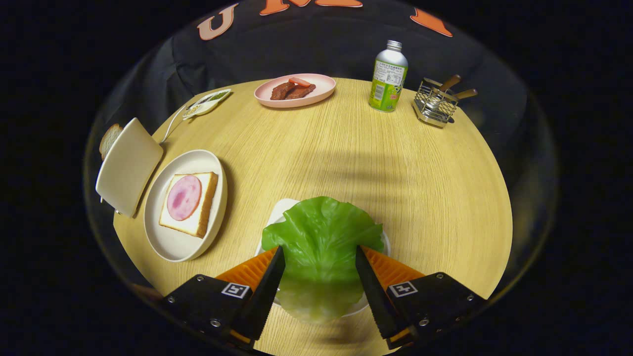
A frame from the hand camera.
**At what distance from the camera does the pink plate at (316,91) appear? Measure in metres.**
Roughly 0.33 metres from the viewpoint.

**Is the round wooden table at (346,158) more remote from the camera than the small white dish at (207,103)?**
no

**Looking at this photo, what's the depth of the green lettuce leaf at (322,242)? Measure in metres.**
That's 0.14 metres.

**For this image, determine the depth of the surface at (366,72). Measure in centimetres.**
About 44 centimetres.

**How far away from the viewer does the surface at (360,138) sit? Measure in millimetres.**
The surface at (360,138) sits about 245 millimetres away.

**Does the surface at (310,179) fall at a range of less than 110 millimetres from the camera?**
no

